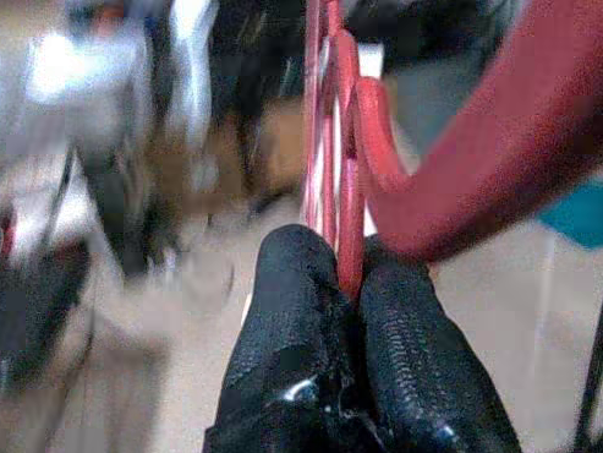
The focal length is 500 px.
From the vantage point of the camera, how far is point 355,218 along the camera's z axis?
0.250 feet

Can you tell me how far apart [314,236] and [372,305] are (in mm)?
18

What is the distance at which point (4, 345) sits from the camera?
881mm

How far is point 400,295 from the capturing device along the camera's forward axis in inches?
2.81

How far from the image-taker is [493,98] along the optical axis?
1.77 inches

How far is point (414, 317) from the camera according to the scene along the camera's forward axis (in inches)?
2.66

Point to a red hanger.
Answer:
(336,102)

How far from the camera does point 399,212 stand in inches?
2.40

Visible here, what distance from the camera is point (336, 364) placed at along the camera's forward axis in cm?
6.2

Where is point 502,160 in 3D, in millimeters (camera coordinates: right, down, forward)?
(18, -6, 44)

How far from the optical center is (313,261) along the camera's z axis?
0.254 ft

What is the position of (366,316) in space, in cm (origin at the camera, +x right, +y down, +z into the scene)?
(0.9, 1.3, 7.1)
